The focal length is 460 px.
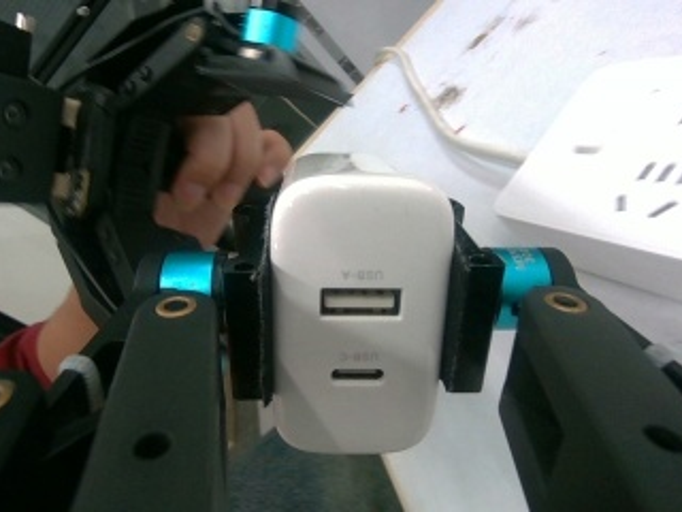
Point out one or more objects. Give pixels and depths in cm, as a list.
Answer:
- white charger [359, 321]: 8.9 cm

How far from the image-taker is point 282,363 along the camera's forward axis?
0.091 m

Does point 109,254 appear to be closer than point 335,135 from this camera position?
Yes

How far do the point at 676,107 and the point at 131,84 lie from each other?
0.196 m

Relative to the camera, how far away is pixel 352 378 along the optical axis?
3.67 inches

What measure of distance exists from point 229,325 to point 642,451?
0.061m

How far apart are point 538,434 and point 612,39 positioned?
28.1cm

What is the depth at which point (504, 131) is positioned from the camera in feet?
0.961

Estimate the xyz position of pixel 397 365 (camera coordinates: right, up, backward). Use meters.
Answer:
(0.011, -0.022, -0.092)

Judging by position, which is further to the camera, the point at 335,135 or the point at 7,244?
the point at 7,244

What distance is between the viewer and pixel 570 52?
296 millimetres

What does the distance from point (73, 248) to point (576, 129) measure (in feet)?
0.699

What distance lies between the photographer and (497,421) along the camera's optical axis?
0.186 m

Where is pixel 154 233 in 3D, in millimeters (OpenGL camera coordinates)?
(-70, 8, -170)

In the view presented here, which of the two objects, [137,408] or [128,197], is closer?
[137,408]

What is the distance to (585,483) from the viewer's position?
0.055 metres

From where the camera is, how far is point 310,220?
85 millimetres

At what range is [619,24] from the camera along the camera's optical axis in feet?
0.913
